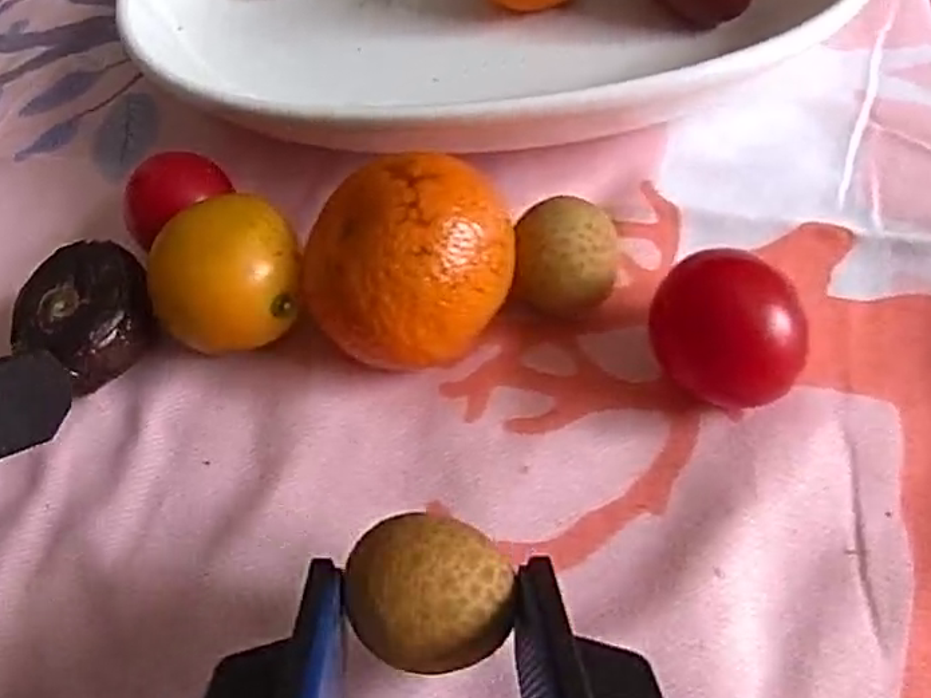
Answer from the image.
1. Find the true width of the tan longan. A rough figure will do. Don't use digits.
One inch.
2. The tan longan and the big orange: which is further from the camera?
The big orange.
